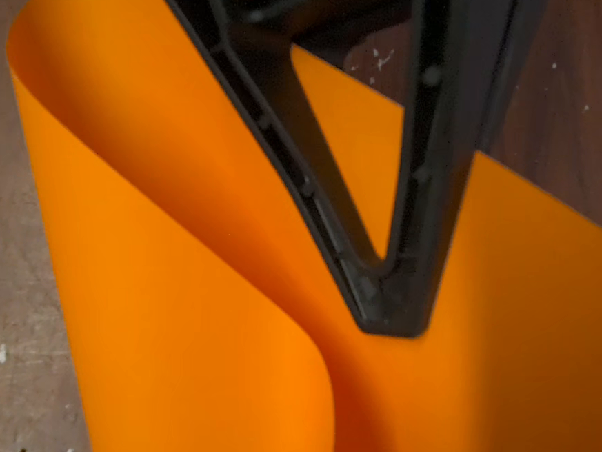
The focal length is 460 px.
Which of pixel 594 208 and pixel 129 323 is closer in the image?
pixel 129 323

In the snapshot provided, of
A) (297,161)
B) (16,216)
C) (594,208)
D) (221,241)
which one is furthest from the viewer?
(594,208)

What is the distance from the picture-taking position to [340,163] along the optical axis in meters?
0.104

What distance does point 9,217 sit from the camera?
6.49 inches

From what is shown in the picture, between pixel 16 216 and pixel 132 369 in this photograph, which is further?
pixel 16 216

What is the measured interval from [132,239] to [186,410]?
4.1 centimetres

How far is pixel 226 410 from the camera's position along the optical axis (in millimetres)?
109

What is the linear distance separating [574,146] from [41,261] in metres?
0.212

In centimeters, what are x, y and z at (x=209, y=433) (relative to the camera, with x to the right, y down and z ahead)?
(-2.2, 4.7, 10.9)

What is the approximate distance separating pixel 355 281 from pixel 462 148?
0.105 ft

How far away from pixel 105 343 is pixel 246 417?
3.9 centimetres

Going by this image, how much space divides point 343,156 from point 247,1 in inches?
1.35

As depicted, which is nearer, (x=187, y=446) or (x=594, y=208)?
(x=187, y=446)

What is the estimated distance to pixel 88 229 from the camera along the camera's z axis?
11.6 cm

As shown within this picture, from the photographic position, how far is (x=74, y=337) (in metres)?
0.123

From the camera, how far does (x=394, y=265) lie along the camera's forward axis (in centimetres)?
9.3

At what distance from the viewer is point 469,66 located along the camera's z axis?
0.265ft

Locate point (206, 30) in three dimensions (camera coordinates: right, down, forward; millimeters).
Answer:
(-19, -37, 98)

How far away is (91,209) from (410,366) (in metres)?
0.085

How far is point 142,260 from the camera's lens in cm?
11.2

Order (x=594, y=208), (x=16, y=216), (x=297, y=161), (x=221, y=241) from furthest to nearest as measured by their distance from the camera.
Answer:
1. (x=594, y=208)
2. (x=16, y=216)
3. (x=221, y=241)
4. (x=297, y=161)

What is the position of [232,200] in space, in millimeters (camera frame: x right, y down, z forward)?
(-18, -6, 122)

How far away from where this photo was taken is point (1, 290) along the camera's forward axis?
0.159 meters
